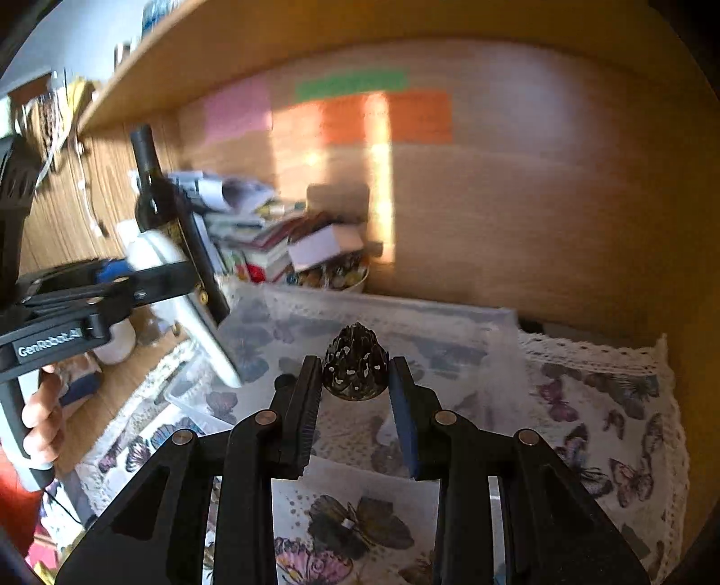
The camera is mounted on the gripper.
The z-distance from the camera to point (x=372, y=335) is 12 cm.
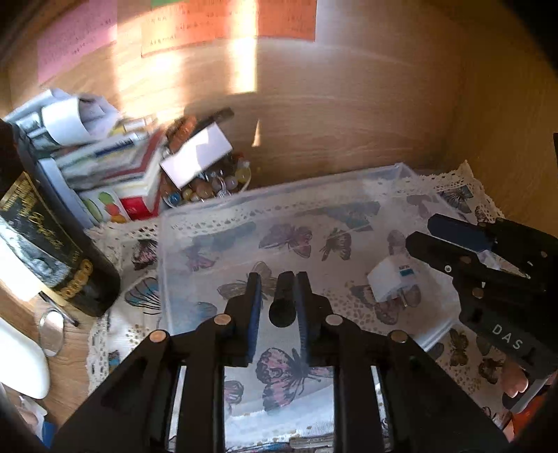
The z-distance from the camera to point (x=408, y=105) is 27 cm.
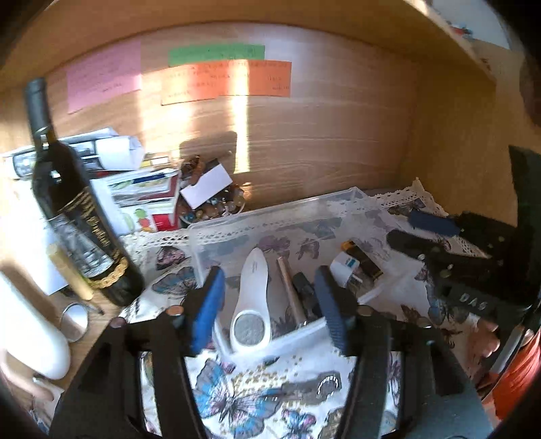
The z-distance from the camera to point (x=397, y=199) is 40 cm.
